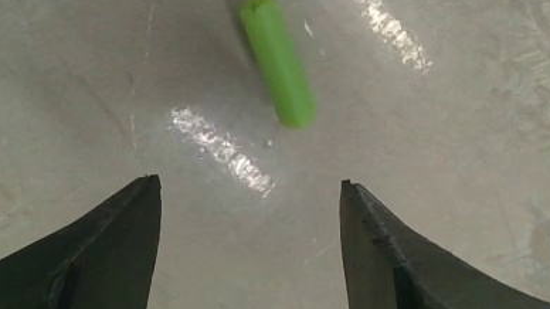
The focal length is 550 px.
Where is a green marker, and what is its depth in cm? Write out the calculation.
Pixel: (260, 13)
Edges: (261, 69), (298, 55)
Size in pixels = sqrt((298 - 261)^2 + (69 - 55)^2) = 40 px
True size: about 1.2 cm
Distance = focal length * true size / size in pixels = 550 * 1.2 / 40 = 16.5 cm
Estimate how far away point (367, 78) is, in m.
0.188
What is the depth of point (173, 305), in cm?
20.9
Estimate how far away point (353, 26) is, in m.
0.180
